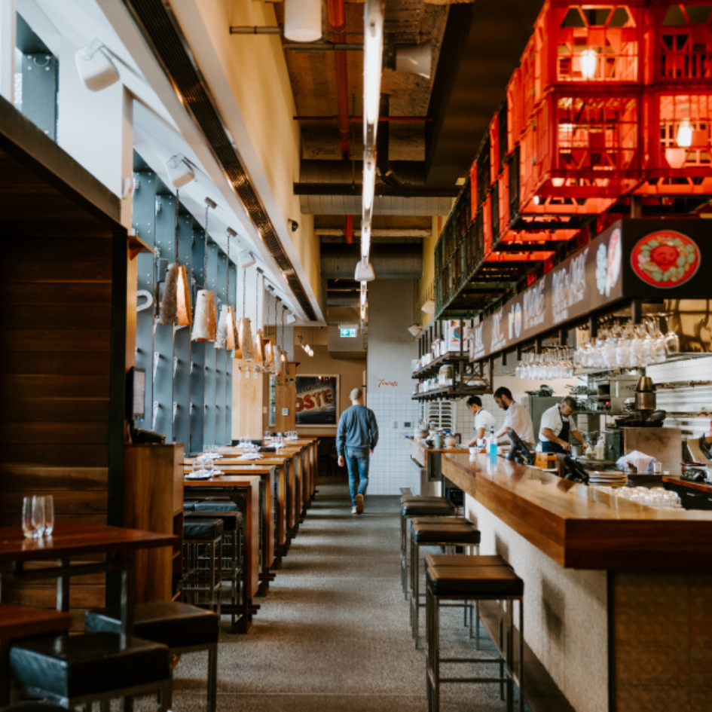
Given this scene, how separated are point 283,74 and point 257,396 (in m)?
7.80

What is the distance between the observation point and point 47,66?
16.0 feet

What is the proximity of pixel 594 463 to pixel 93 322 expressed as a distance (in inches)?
202

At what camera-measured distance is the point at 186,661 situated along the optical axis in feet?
15.0

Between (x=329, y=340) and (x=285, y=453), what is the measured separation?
1052cm

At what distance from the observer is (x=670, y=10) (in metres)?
5.04

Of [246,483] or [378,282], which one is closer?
[246,483]

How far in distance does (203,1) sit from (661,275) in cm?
249

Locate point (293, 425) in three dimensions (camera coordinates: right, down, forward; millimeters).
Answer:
(-1581, 1753, 19547)

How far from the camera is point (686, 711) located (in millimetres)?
2877

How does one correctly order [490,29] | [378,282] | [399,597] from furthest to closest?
[378,282], [399,597], [490,29]

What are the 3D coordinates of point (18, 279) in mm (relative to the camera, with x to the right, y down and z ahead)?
(-1893, -427, 4336)

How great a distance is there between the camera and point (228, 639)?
5023 mm

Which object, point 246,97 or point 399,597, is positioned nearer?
point 246,97

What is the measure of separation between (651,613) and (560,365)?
354 cm

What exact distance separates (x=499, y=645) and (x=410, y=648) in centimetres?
89

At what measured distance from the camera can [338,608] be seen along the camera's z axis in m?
5.84

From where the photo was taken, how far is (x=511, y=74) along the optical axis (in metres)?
5.12

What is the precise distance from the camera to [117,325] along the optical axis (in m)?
4.30

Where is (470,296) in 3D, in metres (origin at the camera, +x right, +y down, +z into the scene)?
(1.09, -0.57, 7.36)

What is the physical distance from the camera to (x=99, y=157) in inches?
182

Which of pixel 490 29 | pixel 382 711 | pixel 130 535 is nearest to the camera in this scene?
pixel 130 535

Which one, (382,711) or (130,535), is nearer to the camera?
(130,535)
